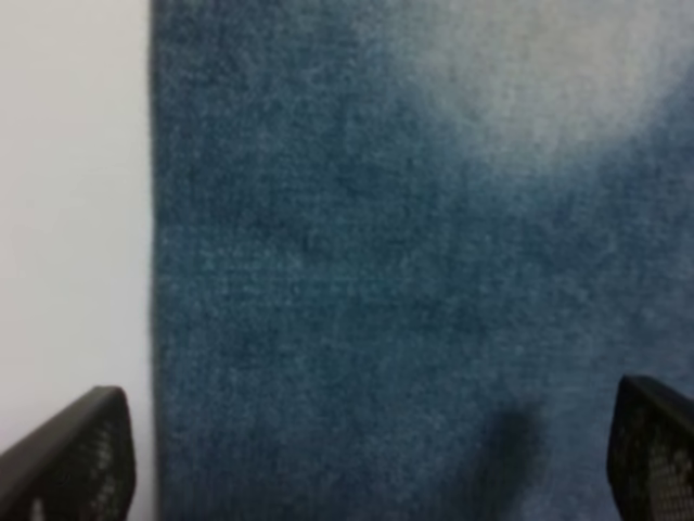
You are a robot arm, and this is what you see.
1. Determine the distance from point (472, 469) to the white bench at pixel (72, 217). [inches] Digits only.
3.9
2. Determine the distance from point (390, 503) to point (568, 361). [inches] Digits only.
2.0
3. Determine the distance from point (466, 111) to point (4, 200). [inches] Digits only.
3.4
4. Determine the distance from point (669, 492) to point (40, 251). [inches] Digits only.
4.2
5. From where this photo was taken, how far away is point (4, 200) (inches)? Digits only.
4.4
